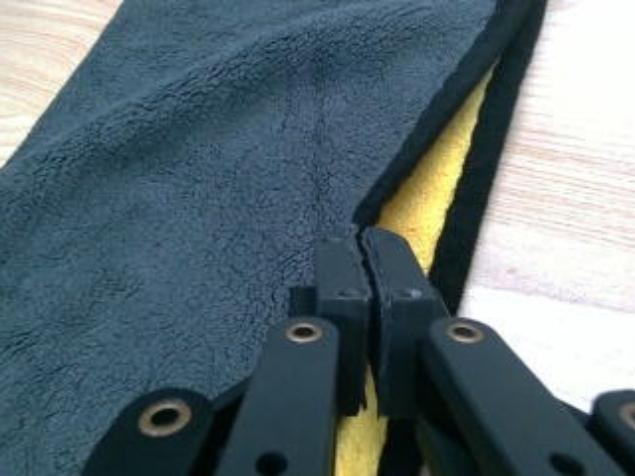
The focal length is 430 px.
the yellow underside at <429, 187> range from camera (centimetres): 11.9
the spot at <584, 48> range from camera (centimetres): 14.0
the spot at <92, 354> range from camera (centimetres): 11.8
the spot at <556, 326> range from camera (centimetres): 10.4
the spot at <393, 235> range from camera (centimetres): 9.7
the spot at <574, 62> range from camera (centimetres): 13.8
